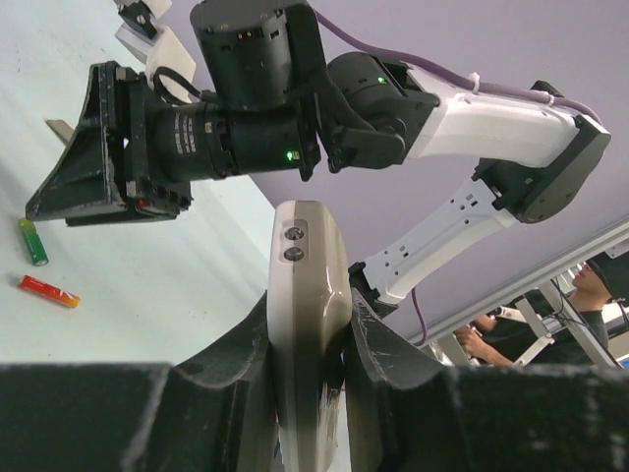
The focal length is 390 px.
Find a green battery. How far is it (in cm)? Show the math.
Pixel: (29, 231)
Opposite edges: (23, 218), (42, 265)
Size in the image = √((42 - 23)² + (265 - 218)²) = 51 px
Actual size ≈ 4.4 cm
Depth = focal length × actual size / size in the image = 390 × 4.4 / 51 = 33.6 cm
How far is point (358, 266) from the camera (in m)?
0.534
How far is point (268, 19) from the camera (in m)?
0.201
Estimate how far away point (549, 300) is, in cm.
93.8
